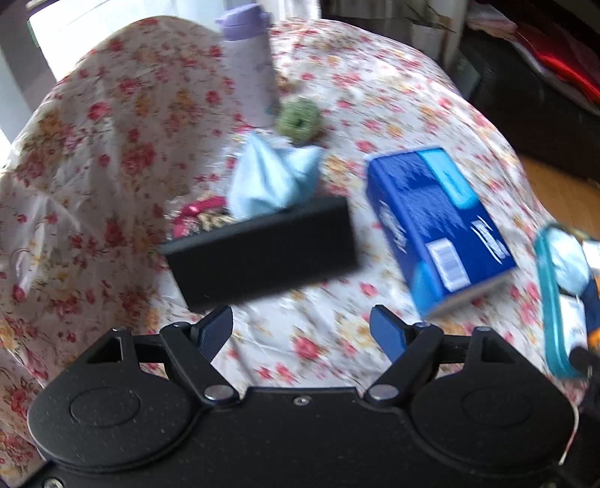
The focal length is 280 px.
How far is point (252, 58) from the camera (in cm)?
30.5
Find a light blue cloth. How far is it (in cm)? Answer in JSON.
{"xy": [273, 180], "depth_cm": 23.4}
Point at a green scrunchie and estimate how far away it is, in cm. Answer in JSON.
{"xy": [300, 120], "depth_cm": 33.5}
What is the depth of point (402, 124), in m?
0.386
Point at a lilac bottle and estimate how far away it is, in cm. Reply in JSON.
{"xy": [249, 64], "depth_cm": 31.2}
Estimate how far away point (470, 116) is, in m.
0.393
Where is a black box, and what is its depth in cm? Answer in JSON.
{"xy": [262, 251], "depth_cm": 23.6}
